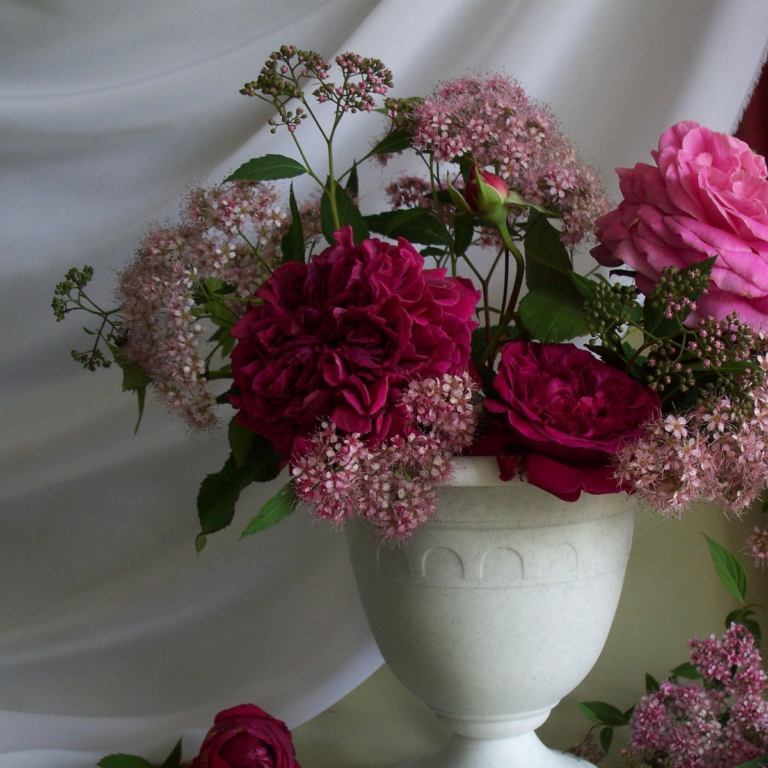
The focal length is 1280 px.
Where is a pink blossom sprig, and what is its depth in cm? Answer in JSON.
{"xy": [178, 278], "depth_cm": 47.3}
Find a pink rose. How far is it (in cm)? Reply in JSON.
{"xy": [728, 229], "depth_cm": 46.1}
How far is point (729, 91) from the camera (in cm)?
68.0
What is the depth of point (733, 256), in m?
0.454
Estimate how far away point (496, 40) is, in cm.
70.0
